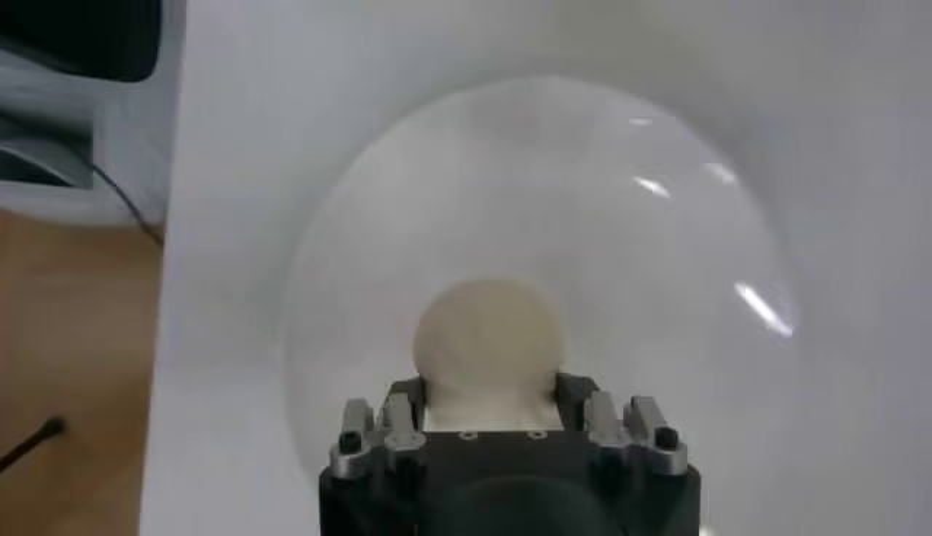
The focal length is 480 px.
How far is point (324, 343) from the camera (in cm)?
27.6
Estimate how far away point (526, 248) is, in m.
0.30
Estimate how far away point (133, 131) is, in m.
0.73
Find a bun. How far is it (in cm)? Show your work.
Position in the image: (485, 341)
Edges: (414, 355), (562, 355)
Size in pixels = 562 - 414 = 148 px
Actual size ≈ 7.2 cm
Depth = focal length × actual size / size in pixels = 480 × 7.2 / 148 = 23.4 cm
